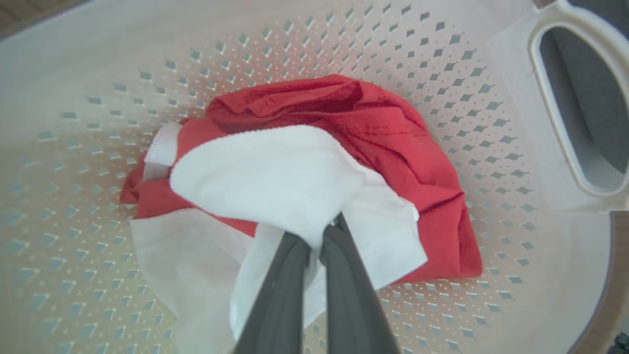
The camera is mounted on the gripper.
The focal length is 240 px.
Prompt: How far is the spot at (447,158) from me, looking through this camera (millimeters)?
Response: About 177mm.

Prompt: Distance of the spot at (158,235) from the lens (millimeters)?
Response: About 166mm.

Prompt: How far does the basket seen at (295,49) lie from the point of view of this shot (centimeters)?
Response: About 16.4cm.

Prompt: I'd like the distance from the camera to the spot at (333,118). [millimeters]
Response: About 175mm.

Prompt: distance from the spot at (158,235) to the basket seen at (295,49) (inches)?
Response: About 6.5in.

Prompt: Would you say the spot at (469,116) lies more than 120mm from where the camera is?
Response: Yes.

